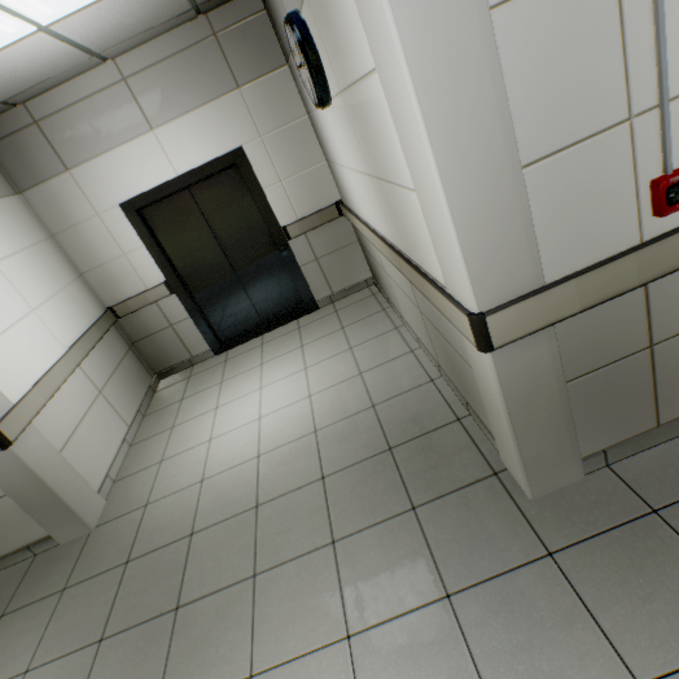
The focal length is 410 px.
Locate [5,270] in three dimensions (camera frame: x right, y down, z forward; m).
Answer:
(-2.98, -0.63, 3.59)

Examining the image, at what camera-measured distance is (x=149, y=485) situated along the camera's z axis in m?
3.60

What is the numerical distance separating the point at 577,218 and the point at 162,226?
439 centimetres

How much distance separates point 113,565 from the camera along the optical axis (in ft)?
9.75

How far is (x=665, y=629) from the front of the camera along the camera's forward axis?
161 cm

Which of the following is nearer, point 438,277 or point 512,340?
point 512,340

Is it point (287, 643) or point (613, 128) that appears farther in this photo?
point (287, 643)

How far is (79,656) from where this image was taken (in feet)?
8.10

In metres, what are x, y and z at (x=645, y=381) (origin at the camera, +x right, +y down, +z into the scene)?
(1.44, 0.19, 2.00)

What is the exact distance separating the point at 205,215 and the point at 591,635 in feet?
15.6

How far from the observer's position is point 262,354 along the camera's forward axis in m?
4.88

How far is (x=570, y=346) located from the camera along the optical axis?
1.84 meters

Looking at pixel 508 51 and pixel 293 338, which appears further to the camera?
pixel 293 338

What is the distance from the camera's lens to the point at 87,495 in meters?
3.46

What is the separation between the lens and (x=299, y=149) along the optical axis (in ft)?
14.7

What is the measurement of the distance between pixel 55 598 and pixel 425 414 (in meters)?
2.89

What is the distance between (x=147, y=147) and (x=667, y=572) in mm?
5125

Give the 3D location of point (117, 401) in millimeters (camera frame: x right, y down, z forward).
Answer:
(-2377, 643, 4397)

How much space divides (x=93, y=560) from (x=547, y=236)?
3.62m

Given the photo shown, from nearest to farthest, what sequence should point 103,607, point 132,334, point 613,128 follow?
point 613,128 → point 103,607 → point 132,334

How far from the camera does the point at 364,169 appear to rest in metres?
2.65

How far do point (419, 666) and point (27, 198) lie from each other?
17.3 feet

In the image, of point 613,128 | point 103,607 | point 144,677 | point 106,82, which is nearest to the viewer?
point 613,128
